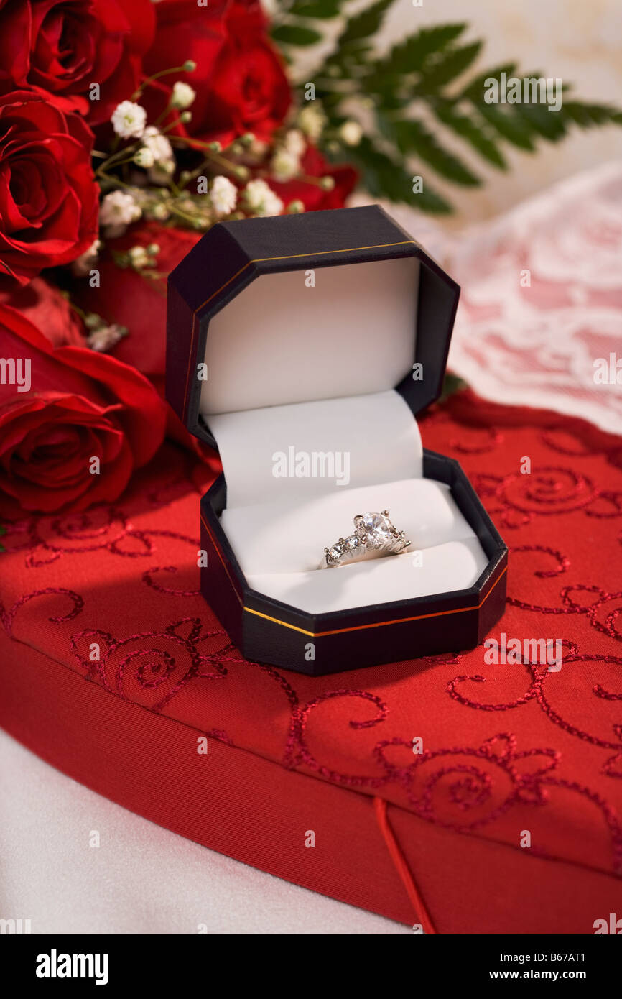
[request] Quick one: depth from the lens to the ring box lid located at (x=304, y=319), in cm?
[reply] It's 29cm away.
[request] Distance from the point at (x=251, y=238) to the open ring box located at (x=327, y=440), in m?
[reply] Looks like 0.04m.
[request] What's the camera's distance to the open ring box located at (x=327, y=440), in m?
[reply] The camera is 0.29m from the open ring box located at (x=327, y=440).
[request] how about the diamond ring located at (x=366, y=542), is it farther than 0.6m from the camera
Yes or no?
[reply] No.
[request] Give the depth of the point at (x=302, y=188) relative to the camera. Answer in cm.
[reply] Around 35cm.
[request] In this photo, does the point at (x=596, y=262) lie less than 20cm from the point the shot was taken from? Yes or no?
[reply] No.
